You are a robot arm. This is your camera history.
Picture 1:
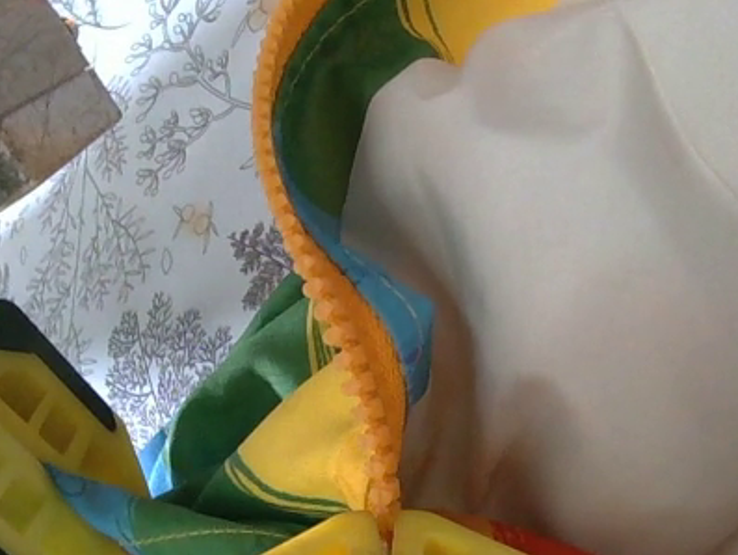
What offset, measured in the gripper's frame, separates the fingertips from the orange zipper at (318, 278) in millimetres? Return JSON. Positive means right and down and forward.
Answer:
{"right_mm": -10, "down_mm": -23, "forward_mm": 33}
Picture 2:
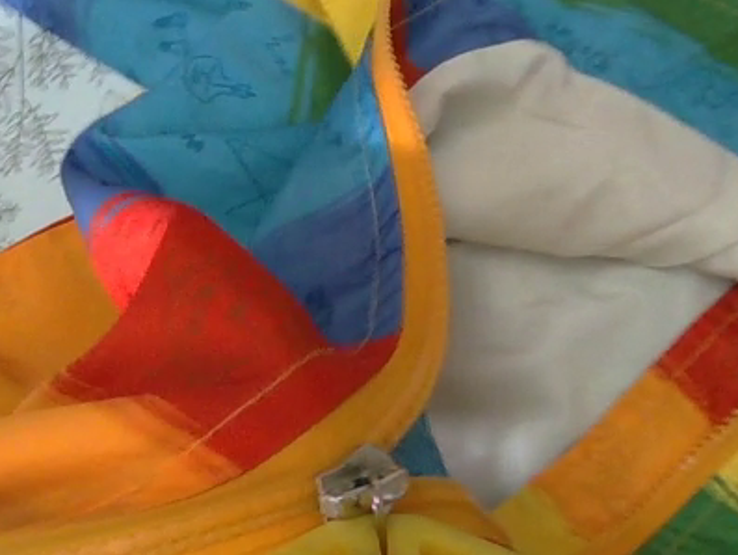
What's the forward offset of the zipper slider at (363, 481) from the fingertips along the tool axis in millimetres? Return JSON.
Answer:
{"estimate_mm": 8}
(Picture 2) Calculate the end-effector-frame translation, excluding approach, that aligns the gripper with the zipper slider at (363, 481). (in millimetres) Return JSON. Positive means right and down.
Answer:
{"right_mm": -3, "down_mm": -5}
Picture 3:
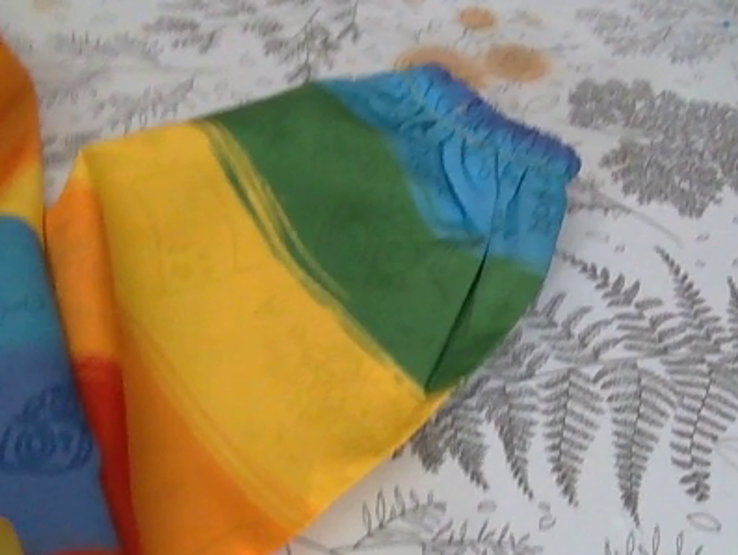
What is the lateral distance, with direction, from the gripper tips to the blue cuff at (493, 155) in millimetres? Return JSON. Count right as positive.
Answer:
{"right_mm": 44}
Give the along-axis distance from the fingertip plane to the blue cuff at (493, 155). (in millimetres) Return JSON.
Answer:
{"estimate_mm": 196}
